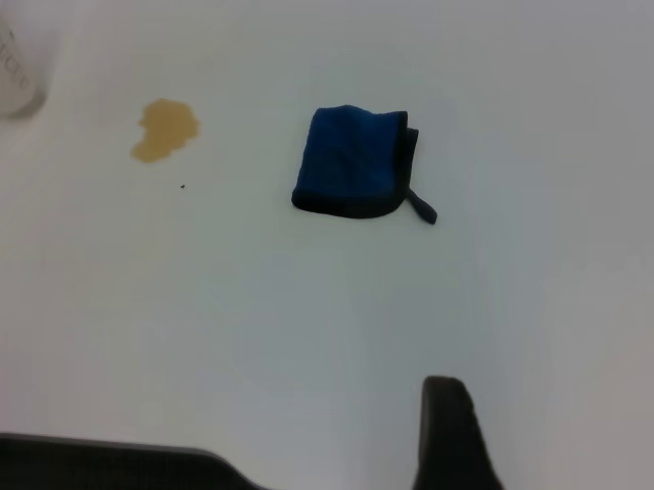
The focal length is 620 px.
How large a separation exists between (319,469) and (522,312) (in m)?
0.21

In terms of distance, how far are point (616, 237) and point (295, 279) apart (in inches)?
11.32

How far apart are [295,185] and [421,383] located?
8.40 inches

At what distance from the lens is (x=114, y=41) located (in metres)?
0.71

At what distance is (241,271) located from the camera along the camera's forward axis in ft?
1.79

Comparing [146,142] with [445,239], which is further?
[146,142]

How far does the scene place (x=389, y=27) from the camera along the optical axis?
2.342 feet

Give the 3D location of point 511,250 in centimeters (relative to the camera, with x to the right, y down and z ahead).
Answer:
(16.8, 0.0, 55.2)

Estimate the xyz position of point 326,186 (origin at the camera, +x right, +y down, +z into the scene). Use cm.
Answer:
(0.5, -5.9, 57.3)

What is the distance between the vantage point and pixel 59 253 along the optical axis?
560 mm

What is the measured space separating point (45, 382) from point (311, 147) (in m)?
0.31

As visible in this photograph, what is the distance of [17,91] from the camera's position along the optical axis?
600 mm

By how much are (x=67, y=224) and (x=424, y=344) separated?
340 millimetres

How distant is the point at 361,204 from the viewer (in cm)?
56.7

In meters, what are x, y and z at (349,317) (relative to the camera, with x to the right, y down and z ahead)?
(0.024, 0.057, 0.520)

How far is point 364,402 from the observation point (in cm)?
48.2

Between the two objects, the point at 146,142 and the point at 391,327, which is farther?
the point at 146,142

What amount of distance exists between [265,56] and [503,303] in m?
0.38

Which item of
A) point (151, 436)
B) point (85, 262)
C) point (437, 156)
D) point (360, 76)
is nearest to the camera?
point (151, 436)

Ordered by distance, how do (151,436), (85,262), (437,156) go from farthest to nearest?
1. (437,156)
2. (85,262)
3. (151,436)

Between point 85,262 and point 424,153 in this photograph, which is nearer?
point 85,262

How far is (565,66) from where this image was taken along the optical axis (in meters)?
0.67

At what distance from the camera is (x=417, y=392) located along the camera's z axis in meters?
0.48
